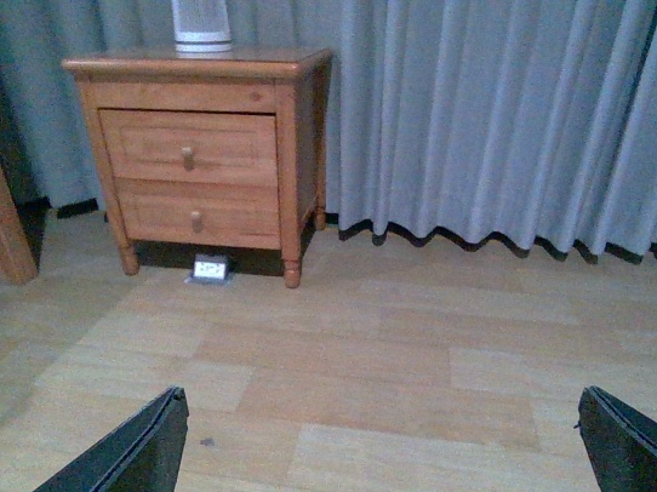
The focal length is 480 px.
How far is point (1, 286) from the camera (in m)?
1.178
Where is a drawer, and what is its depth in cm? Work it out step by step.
Position in the image: (210, 148)
Edge pixels: (187, 180), (190, 113)
Apparent size = √((190 − 187)² + (180 − 113)²) = 67 px
Real size ≈ 13.6 cm
Distance = focal length × real size ÷ apparent size = 480 × 13.6 ÷ 67 = 97.4 cm
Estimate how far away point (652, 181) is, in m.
1.130
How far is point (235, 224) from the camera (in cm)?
105.0
